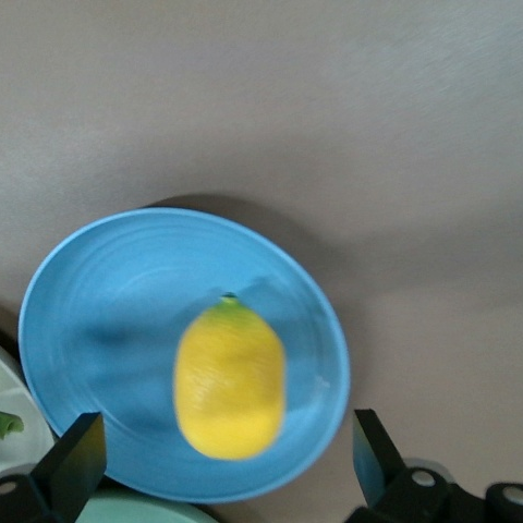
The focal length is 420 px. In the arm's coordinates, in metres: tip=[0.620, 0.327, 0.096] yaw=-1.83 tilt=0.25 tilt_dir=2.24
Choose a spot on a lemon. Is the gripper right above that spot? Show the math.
Lemon: pixel (229, 398)
Where the gripper would land: (251, 346)
Offset right in the picture ≈ -0.008 m
Offset up in the picture ≈ -0.021 m
Picture right, in the arm's axes = (cos(yaw), sin(yaw)) = (cos(-1.83), sin(-1.83)) = (-0.256, -0.967)
Picture up, in the arm's axes = (-sin(yaw), cos(yaw)) = (0.967, -0.256)
Move = offset right · picture right + offset up · picture up = -0.008 · (-0.256, -0.967) + (-0.021) · (0.967, -0.256) = (-0.018, 0.013) m
Target = tip + move = (0.620, 0.327) + (-0.018, 0.013) = (0.602, 0.340) m
Distance to move = √((-0.018)² + 0.013²) = 0.022 m
Lined up (within 0.02 m)? 0.022 ≥ 0.02, so no
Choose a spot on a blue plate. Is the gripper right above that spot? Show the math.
Blue plate: pixel (110, 302)
Where the gripper would land: (251, 346)
Offset right in the picture ≈ -0.099 m
Offset up in the picture ≈ 0.001 m
Picture right, in the arm's axes = (cos(yaw), sin(yaw)) = (cos(-1.83), sin(-1.83)) = (-0.256, -0.967)
Picture up, in the arm's axes = (-sin(yaw), cos(yaw)) = (0.967, -0.256)
Move = offset right · picture right + offset up · picture up = -0.099 · (-0.256, -0.967) + 0.001 · (0.967, -0.256) = (0.026, 0.095) m
Target = tip + move = (0.620, 0.327) + (0.026, 0.095) = (0.646, 0.422) m
Distance to move = √(0.026² + 0.095²) = 0.098 m
Lined up (within 0.02 m)? 0.098 ≥ 0.02, so no
